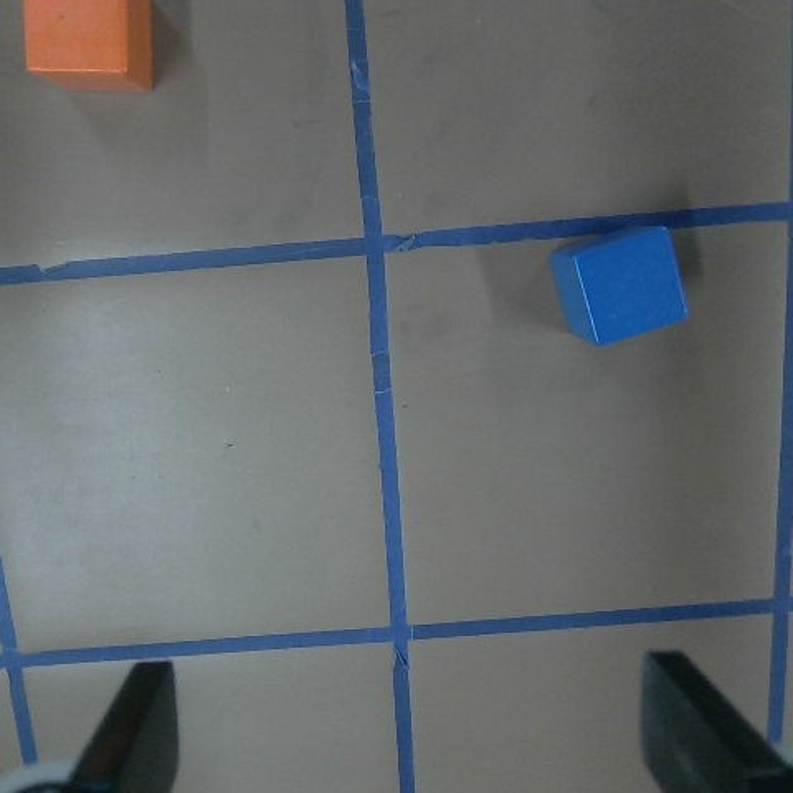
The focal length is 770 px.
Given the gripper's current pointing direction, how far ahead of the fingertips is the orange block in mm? Still 223 mm.
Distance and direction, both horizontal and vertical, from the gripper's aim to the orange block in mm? Roughly 136 mm to the left and 203 mm up.
